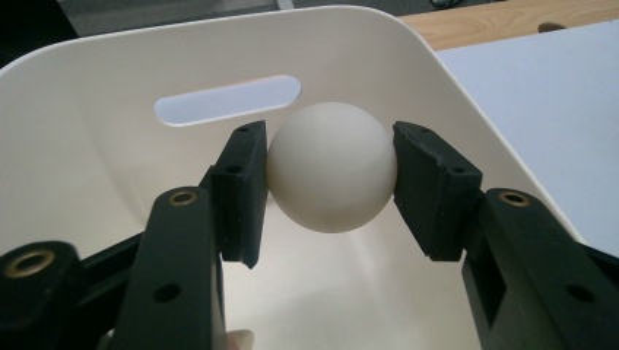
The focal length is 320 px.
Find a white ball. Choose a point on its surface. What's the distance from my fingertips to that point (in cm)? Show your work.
Where the fingertips would meet: at (323, 161), depth ≈ 10.8 cm
White ball: at (332, 164), depth ≈ 10.1 cm
Ahead = object depth - fingertip depth = 10.1 - 10.8 = -0.7 cm
Right of the fingertips ≈ 0.3 cm
Down from the fingertips ≈ 0.1 cm
Distance = √(ahead² + right² + down²) = √((-0.7)² + 0.3² + 0.1²) = 0.8 cm
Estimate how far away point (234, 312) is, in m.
0.210
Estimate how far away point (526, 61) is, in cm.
37.0
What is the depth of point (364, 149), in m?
0.104
